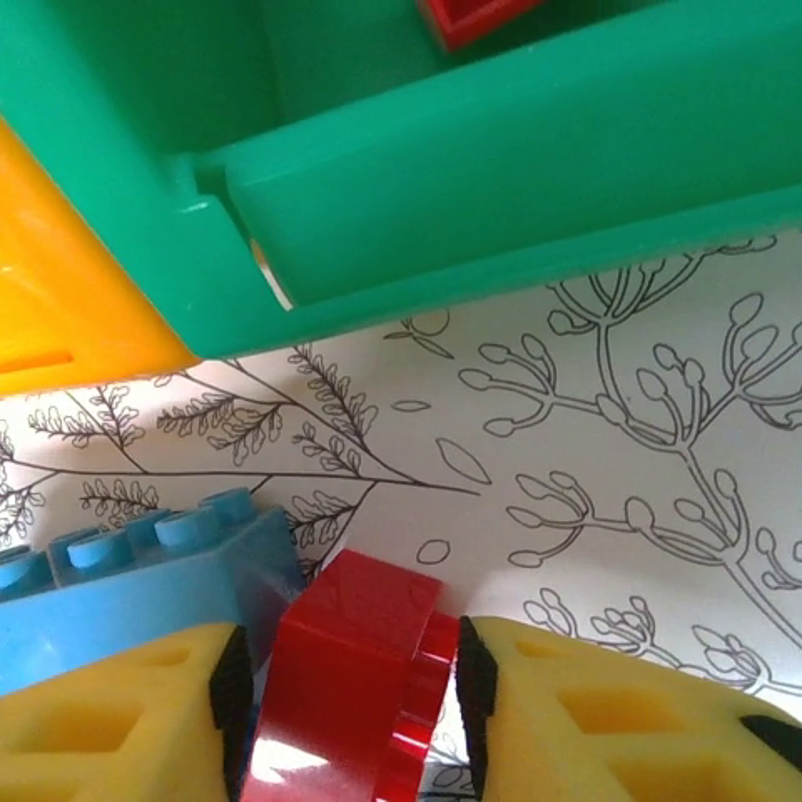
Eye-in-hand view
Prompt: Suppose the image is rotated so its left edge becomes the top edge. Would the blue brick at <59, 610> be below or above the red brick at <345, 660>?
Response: Above.

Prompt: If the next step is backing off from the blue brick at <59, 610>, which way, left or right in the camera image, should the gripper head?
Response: Right.

